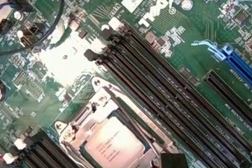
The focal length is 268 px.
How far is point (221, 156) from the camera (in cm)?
20.5
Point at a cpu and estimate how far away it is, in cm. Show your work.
Pixel: (114, 145)
Endpoints: (98, 130), (130, 164)
Apparent size = √((130 − 98)² + (164 − 130)²) = 47 px
True size ≈ 4.0 cm
Depth = focal length × true size / apparent size = 268 × 4.0 / 47 = 22.8 cm
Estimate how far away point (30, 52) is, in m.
0.230
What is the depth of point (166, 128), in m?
0.216
